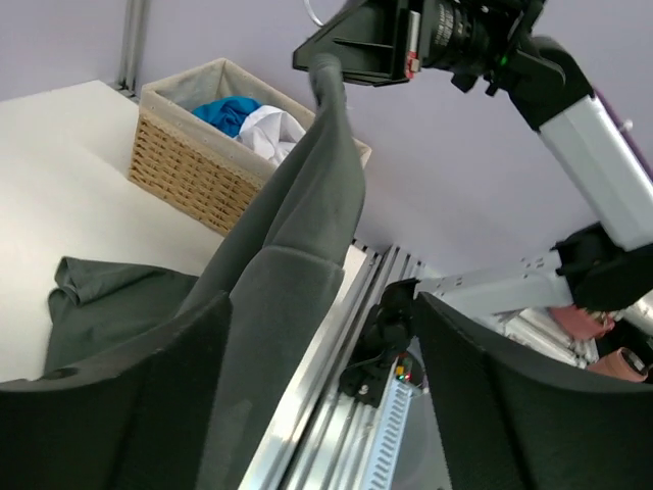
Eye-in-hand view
[request] depth from camera for point [199, 348]
[reply] The depth at point [199, 348] is 11.3cm.
[request] How far does the camera sit from point [413, 169]?
[reply] The z-distance from the camera to point [413, 169] is 81.3cm.
[request] Let me know the depth of point [478, 381].
[reply] Point [478, 381] appears at a camera distance of 9.0cm.
[request] In terms of distance from the camera, by what margin does point [138, 53] exceed point [52, 212]?
[reply] How much farther point [138, 53] is than point [52, 212] from the camera: 29.4cm.
[request] Find the distance between point [602, 127] and the camera.
[reply] Measured from the camera, point [602, 127] is 37.3cm away.
